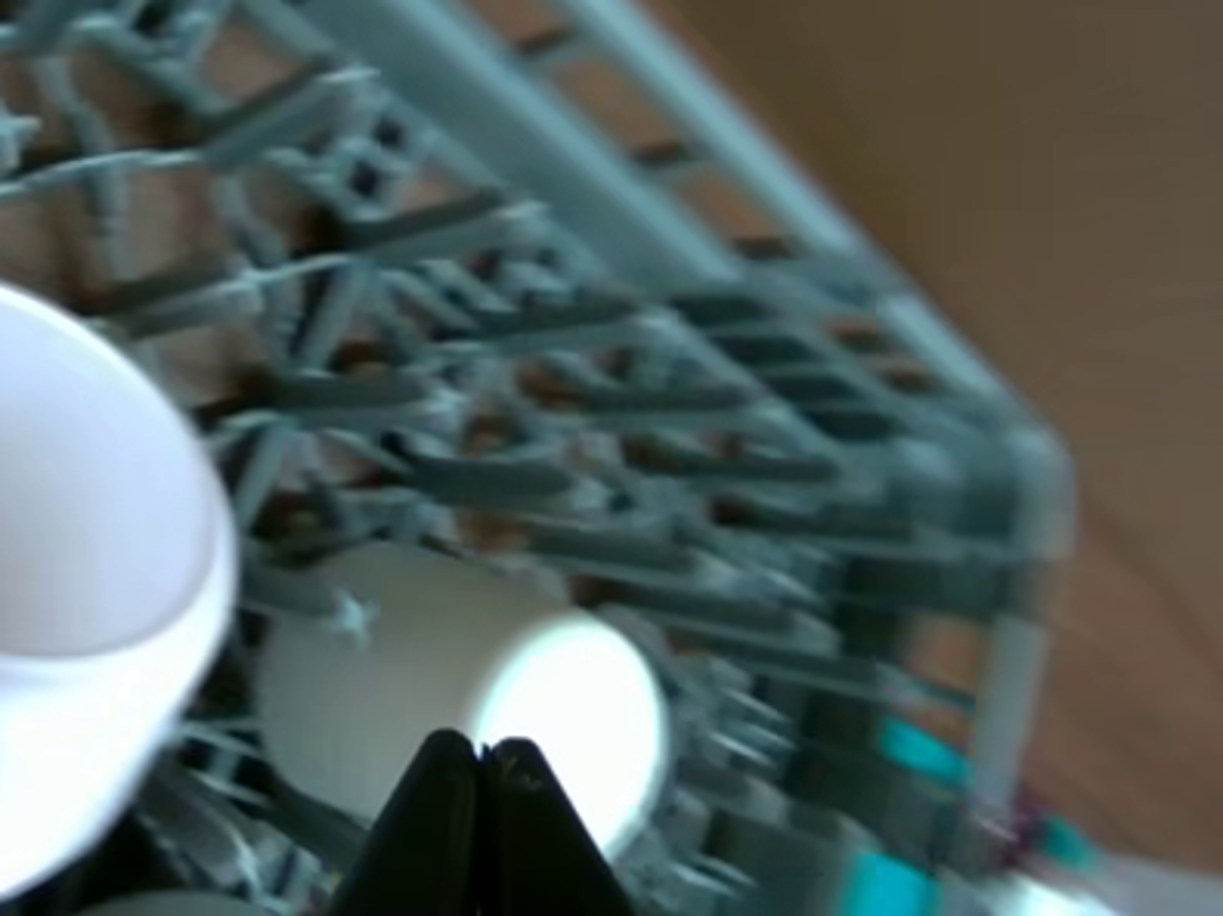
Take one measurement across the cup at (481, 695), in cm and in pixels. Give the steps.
Actual size ≈ 10.3 cm
Endpoints: (257, 664), (665, 721)
Size in pixels = sqrt((665 - 257)^2 + (721 - 664)^2) = 412 px
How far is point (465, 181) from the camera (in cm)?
33.6
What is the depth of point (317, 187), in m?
0.30
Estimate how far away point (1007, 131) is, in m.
0.40
